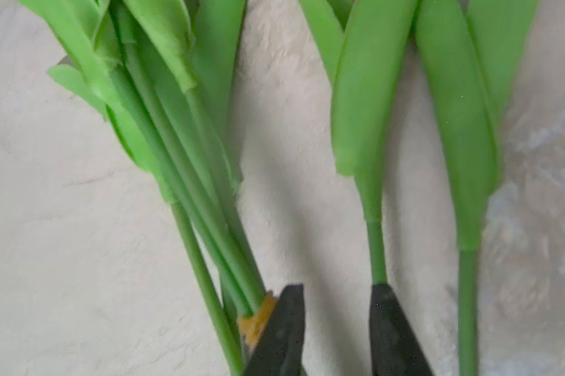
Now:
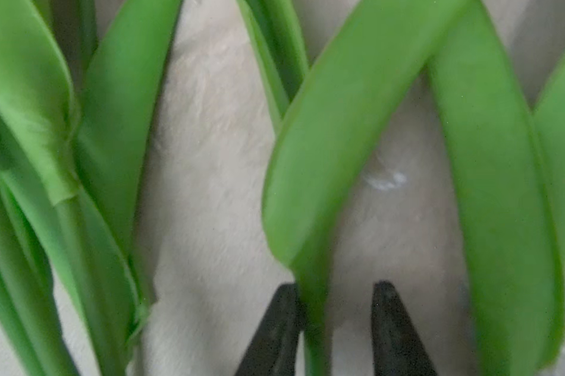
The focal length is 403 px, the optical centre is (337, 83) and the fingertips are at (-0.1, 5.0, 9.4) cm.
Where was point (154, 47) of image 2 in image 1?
[236, 2]
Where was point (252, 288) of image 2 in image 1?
[307, 162]
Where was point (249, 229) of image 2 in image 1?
[303, 121]
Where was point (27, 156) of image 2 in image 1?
[165, 63]
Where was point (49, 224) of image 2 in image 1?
[181, 111]
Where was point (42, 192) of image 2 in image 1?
[176, 86]
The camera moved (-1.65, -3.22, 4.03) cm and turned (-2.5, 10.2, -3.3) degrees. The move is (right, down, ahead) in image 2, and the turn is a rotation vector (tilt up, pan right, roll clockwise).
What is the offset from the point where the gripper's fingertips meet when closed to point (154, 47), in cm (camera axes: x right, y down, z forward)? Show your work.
In image 1: (236, 2)
Lens distortion: small
With the camera's turn undone = (236, 2) rotated by (2.5, -10.2, 3.3) degrees = (160, -31)
Shift in y = -31 - 47 = -78 px
Pixels from centre = -31 - 83 = -114 px
Depth = (focal length × move down - pixels from centre × move ahead) / shift = (403 × (-3.22) - (-114) × 4.03) / (-78) = (-1297.66 - (-459.42)) / (-78) = -838.24 / (-78) = 10.7 cm
Right of the camera = (x - centre x) × depth / focal length = (154 - 337) × 10.7 / 403 = -4.9 cm
Down from the camera = (y - centre y) × depth / focal length = (47 - 83) × 10.7 / 403 = -1.0 cm
From the fingertips = (right, down, depth) - fingertips = (-4.9, -1.0, 10.7) - (-0.1, 5.0, 9.4) = (-4.8, -6.0, 1.3) cm
Would the fingertips close on that exact spot? no
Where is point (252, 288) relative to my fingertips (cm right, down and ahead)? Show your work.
In image 1: (307, 162)
Lens distortion: small
With the camera's turn undone = (307, 162) rotated by (2.5, -10.2, 3.3) degrees = (229, 142)
Shift in y = 142 - 288 = -146 px
Pixels from centre = 142 - 83 = 59 px
Depth = (focal length × move down - pixels from centre × move ahead) / shift = (403 × (-3.22) - 59 × 4.03) / (-146) = (-1297.66 - 237.77) / (-146) = -1535.43 / (-146) = 10.5 cm
Right of the camera ≈ -2.2 cm
Down from the camera ≈ 5.0 cm
From the fingertips = (right, down, depth) - fingertips = (-2.2, 5.0, 10.5) - (-0.1, 5.0, 9.4) = (-2.1, 0.0, 1.1) cm
Would the fingertips close on that exact spot? maybe
